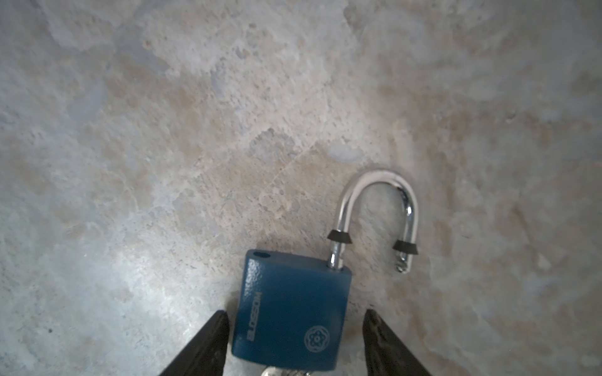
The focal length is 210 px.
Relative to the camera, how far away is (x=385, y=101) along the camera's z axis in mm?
96

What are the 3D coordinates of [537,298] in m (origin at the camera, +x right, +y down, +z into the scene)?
(0.121, 0.044, 0.103)

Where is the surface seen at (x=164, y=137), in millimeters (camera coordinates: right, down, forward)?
(-56, -27, 94)

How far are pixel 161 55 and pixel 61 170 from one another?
65mm

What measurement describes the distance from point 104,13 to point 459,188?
0.17m

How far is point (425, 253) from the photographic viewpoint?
0.328 feet

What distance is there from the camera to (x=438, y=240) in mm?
100

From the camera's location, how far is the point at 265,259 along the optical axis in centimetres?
8.5

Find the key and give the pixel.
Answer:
[282, 371]

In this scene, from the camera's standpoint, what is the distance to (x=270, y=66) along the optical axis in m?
0.09

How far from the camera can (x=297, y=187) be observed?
0.318 ft

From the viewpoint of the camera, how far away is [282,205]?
97 millimetres

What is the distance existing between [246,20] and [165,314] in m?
0.13

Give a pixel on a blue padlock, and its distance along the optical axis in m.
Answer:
[293, 309], 0.083 m

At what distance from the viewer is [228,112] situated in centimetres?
9.5

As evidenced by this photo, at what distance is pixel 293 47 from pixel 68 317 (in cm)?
15.4
